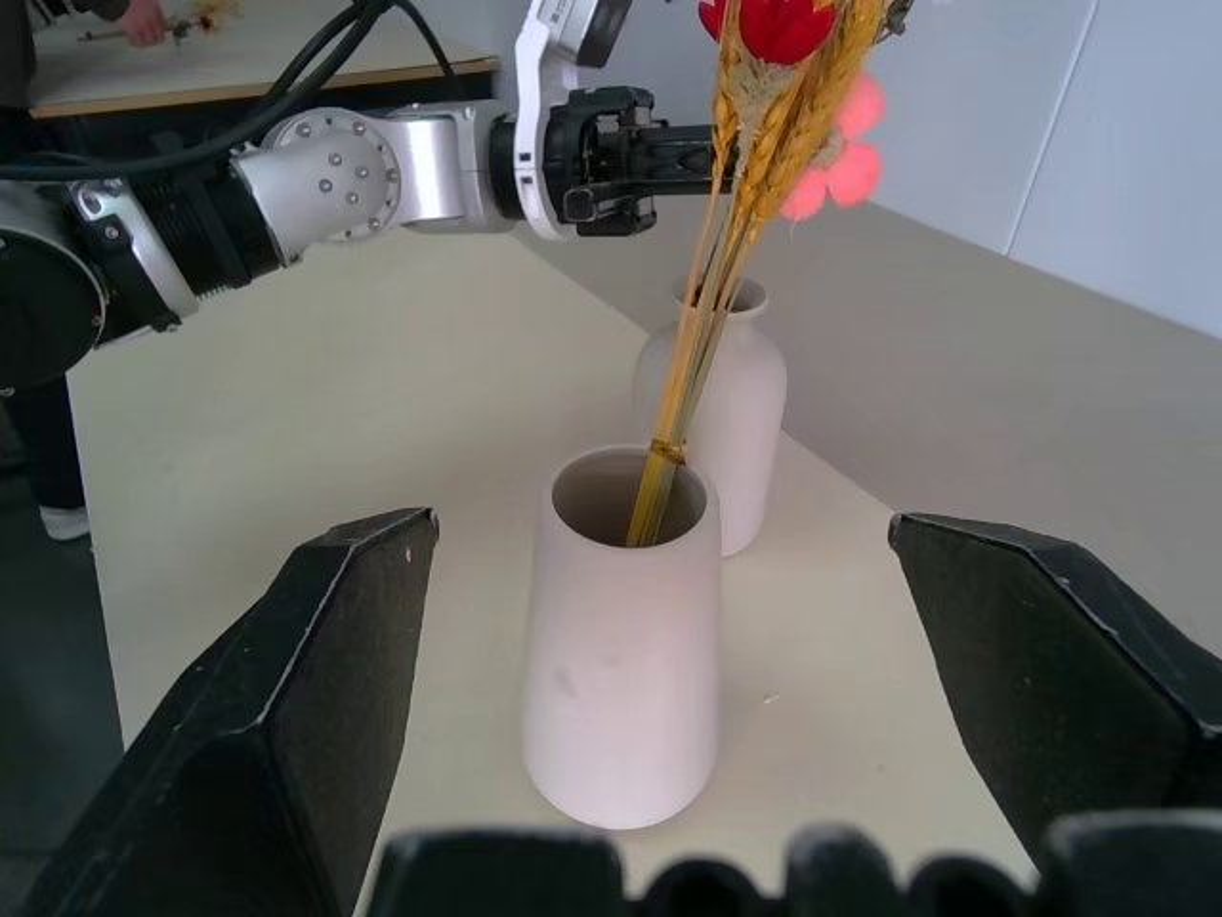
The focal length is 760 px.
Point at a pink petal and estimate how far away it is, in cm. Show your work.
Pixel: (854, 176)
Edges: (837, 199), (873, 148)
Apparent size = sqrt((873 - 837)**2 + (199 - 148)**2) = 62 px
Actual size ~ 1.9 cm
Depth = focal length * actual size / apparent size = 760 * 1.9 / 62 = 23.3 cm
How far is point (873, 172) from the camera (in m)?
0.243
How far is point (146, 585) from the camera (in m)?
0.379
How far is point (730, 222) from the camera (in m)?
0.224
